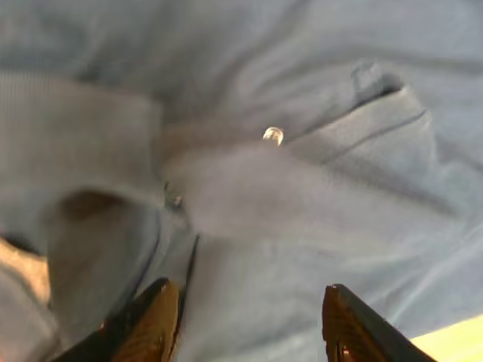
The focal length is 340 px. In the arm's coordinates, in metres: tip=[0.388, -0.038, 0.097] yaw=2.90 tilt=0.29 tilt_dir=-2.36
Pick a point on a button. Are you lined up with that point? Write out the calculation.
Button: pixel (273, 135)
Going straight down, the gripper lands at: (225, 198)
Gap right in the image ≈ 0.029 m
Gap up in the image ≈ 0.037 m
Image right, in the arm's axes = (cos(yaw), sin(yaw)) = (cos(2.90), sin(2.90)) = (-0.971, 0.239)
Image up, in the arm's axes = (-sin(yaw), cos(yaw)) = (-0.239, -0.971)
Move = gap right × image right + gap up × image up = 0.029 × (-0.971, 0.239) + 0.037 × (-0.239, -0.971) = (-0.037, -0.029) m
New position = tip + move = (0.388, -0.038) + (-0.037, -0.029) = (0.351, -0.067) m
Distance to move = √((-0.037)² + (-0.029)²) = 0.047 m
Lined up (within 0.02 m)? 0.047 ≥ 0.02, so no
